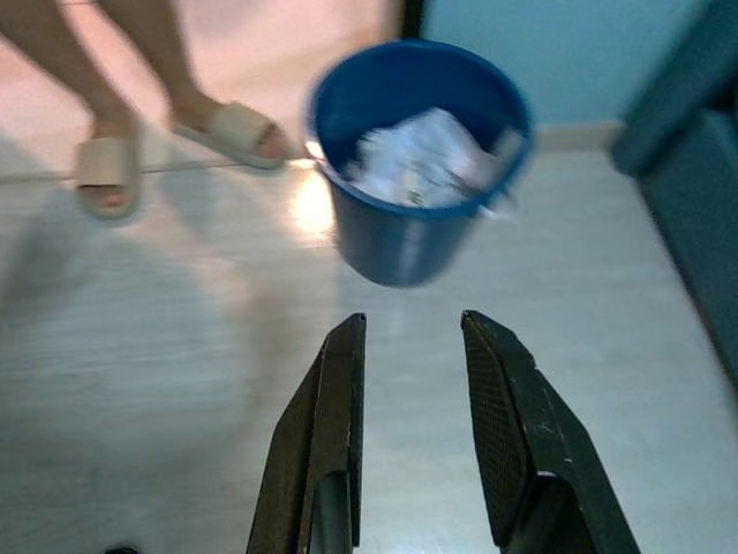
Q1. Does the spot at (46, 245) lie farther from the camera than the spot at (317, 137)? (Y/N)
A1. Y.

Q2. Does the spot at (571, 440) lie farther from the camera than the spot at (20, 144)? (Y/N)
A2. N.

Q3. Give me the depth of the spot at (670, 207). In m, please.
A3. 0.830 metres.

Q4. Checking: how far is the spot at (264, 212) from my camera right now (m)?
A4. 0.865 metres.

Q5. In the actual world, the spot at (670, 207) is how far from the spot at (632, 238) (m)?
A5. 0.081 metres.

